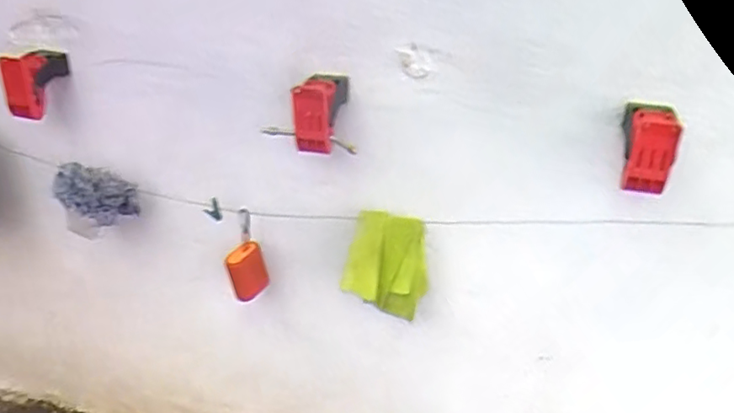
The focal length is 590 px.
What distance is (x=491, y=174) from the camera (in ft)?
4.362

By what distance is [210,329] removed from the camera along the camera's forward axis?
1.477m

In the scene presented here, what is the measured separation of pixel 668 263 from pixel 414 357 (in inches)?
23.21

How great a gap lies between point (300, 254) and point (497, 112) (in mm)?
531

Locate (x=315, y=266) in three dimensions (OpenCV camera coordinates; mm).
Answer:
(-114, 133, 1311)

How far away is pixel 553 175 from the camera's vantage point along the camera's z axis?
129.3cm

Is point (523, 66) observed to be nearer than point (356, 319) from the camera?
Yes

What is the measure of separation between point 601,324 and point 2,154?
1304 mm

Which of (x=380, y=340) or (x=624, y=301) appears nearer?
(x=624, y=301)

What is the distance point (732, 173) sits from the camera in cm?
111.3

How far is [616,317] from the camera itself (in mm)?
1266

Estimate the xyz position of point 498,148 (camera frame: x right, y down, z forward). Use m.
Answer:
(0.290, -0.127, 1.308)

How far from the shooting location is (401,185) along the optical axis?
135.8 centimetres

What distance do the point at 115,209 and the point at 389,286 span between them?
0.614 metres

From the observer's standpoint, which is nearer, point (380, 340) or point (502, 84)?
point (502, 84)

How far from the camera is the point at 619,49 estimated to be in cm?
115.1

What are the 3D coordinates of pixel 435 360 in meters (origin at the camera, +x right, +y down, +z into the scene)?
(0.161, 0.361, 1.394)

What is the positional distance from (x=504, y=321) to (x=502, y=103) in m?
0.479

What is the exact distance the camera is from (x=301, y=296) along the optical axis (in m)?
1.345

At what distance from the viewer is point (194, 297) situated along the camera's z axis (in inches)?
55.97

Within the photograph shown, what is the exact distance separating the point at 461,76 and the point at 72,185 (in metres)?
0.856
